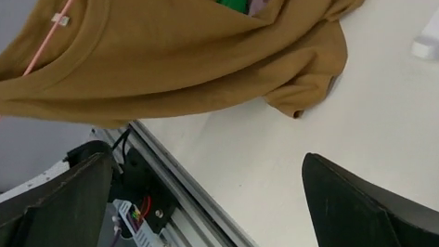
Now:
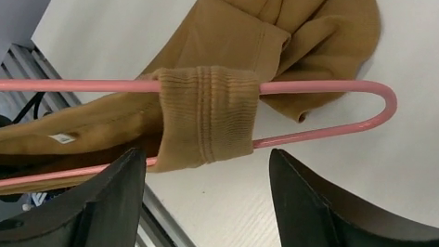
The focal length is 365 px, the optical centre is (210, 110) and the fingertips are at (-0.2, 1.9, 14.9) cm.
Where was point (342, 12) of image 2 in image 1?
[321, 45]
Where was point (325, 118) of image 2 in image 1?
[313, 115]
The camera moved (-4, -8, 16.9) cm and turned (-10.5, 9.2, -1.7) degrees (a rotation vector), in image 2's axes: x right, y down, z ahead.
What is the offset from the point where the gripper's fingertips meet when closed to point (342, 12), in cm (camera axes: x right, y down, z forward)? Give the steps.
In image 1: (321, 45)
Lens distortion: small
Without the rotation = (321, 45) rotated by (10.5, -9.2, 1.7) degrees = (266, -21)
Disparity in x = 266 - 342 = -76 px
Pixels from centre = 266 - 210 = 56 px
Depth = (focal length · move right - pixels from centre · move ahead) / disparity = (365 · (-4) - 56 · 16.9) / (-76) = (-1460 - 946.4) / (-76) = -2406.4 / (-76) = 31.7 cm
Right of the camera = (x - centre x) · depth / focal length = (342 - 210) · 31.7 / 365 = 11.5 cm
Down from the camera = (y - centre y) · depth / focal length = (12 - 110) · 31.7 / 365 = -8.5 cm
Offset = (right, down, depth) - fingertips = (11.5, -8.5, 31.7) - (-0.2, 1.9, 14.9) = (11.7, -10.4, 16.8) cm
Between the fingers? no
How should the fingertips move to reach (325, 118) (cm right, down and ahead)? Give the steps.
In image 1: (313, 115)
Lens distortion: small
Without the rotation = (313, 115) rotated by (10.5, -9.2, 1.7) degrees = (254, 50)
Disparity in x = 254 - 325 = -71 px
Pixels from centre = 254 - 210 = 44 px
Depth = (focal length · move right - pixels from centre · move ahead) / disparity = (365 · (-4) - 44 · 16.9) / (-71) = (-1460 - 743.6) / (-71) = -2203.6 / (-71) = 31.0 cm
Right of the camera = (x - centre x) · depth / focal length = (325 - 210) · 31.0 / 365 = 9.8 cm
Down from the camera = (y - centre y) · depth / focal length = (118 - 110) · 31.0 / 365 = 0.7 cm
Offset = (right, down, depth) - fingertips = (9.8, 0.7, 31.0) - (-0.2, 1.9, 14.9) = (10.0, -1.2, 16.1) cm
Between the fingers? no
